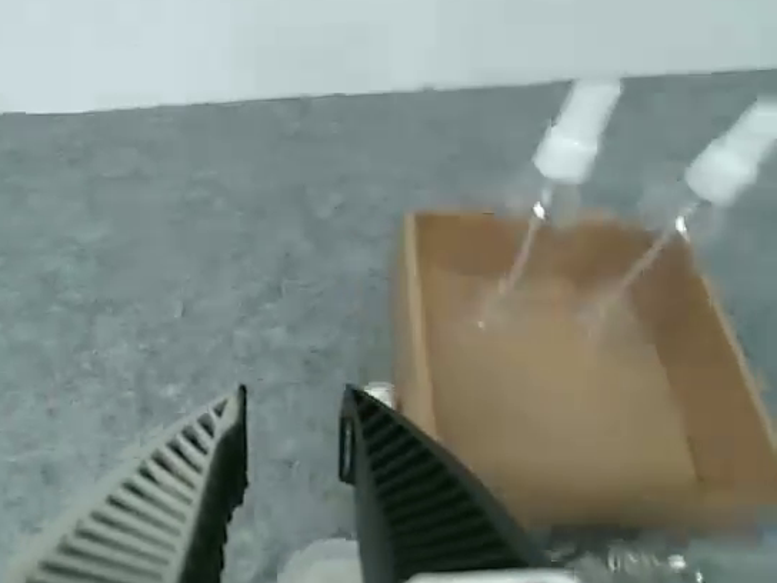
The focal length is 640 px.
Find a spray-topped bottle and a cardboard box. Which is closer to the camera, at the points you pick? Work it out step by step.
Spray-topped bottle: at (724, 170), depth ≈ 27.7 cm
Cardboard box: at (632, 426), depth ≈ 33.5 cm
Compare the depths: 27.7 < 33.5
Closer: spray-topped bottle
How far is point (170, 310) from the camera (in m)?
0.365
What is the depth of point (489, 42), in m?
0.491
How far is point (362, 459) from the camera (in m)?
0.109
